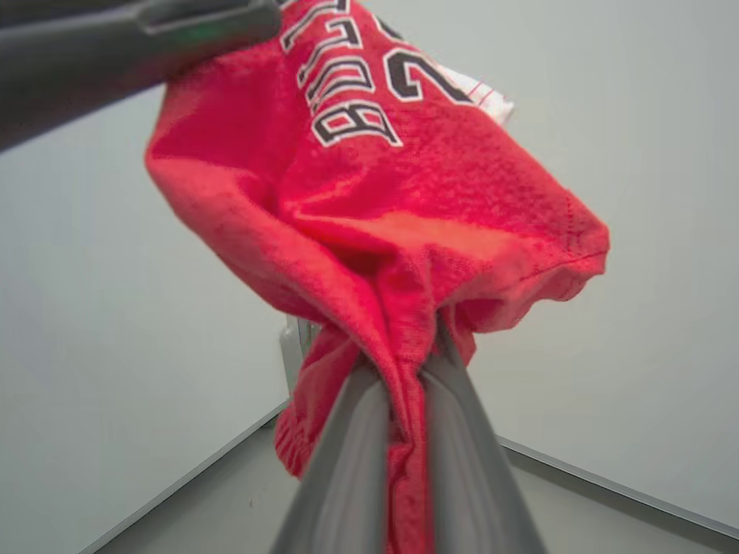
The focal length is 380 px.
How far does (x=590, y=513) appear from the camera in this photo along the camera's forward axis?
599 millimetres

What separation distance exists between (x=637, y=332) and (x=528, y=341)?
0.456ft

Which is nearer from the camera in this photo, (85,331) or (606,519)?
(85,331)

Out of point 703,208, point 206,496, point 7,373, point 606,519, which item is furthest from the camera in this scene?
point 206,496

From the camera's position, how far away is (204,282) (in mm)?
600

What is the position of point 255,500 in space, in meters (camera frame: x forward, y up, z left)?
(0.673, -0.397, 0.200)

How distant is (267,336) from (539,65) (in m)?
0.610

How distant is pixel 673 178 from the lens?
38.5 centimetres

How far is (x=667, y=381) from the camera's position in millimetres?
446

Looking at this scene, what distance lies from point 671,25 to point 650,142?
0.117 meters

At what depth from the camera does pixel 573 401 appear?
0.521 m

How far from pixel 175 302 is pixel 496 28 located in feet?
1.882

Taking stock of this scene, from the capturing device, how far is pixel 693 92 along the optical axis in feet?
1.159

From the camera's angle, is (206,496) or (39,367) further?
(206,496)

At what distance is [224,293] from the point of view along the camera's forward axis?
24.84 inches

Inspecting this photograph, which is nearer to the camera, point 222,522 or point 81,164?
point 81,164

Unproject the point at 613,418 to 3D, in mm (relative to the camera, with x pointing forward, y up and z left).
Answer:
(494, -197, -340)

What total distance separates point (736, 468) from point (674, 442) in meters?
0.071

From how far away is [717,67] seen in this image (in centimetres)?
33.5

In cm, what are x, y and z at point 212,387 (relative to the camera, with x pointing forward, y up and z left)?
(64.3, -18.5, 26.0)

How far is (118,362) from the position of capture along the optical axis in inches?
20.79

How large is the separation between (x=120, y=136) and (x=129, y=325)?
0.816 ft

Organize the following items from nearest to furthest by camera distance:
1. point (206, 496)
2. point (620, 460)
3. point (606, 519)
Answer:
point (620, 460) < point (606, 519) < point (206, 496)
